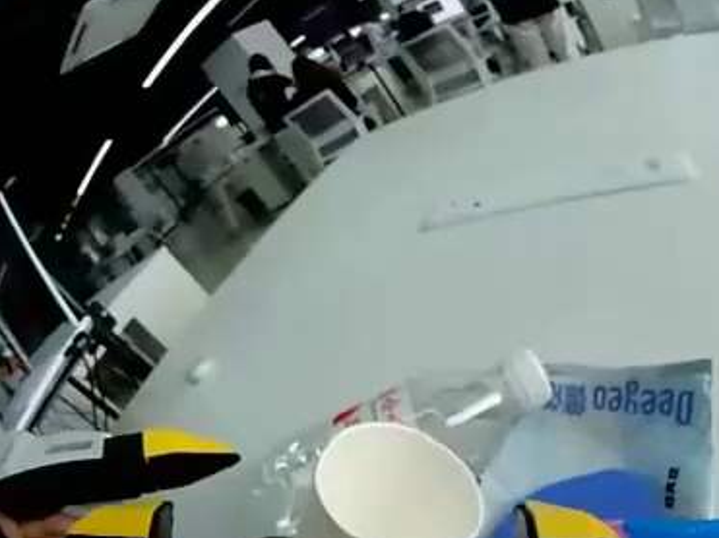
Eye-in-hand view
Query: How far does the point at [510, 260] lie from the point of view of this shot (centimetres)? Tell me briefly.
Result: That's 32.7 centimetres.
Query: What's the z-distance of the cup @ [382, 513] from the camera (centimetres)? Tell me briefly.
Result: The cup @ [382, 513] sits about 12.2 centimetres away.
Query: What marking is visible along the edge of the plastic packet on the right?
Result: The packet bears blue lettering that reads "Deeyeo" and appears upside down.
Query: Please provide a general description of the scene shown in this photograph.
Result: The photograph shows a pale tabletop in an office-like room, with a cup, a clear plastic bottle and a printed packet close to the camera. Yellow and black gripper parts appear along the lower edge of the view. In the dim background, there are people, chairs, desks and bright strip lights.
Query: Depth of the point at [561, 434] from the viewer (centimetres)? Tell me briefly.
Result: Depth: 17.8 centimetres.
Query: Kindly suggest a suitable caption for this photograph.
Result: A gripper's view of everyday items on a pale table in an office.
Query: Estimate depth: the point at [233, 115]. I need it in centimetres. Tell me briefly.
Result: It's 492.7 centimetres away.
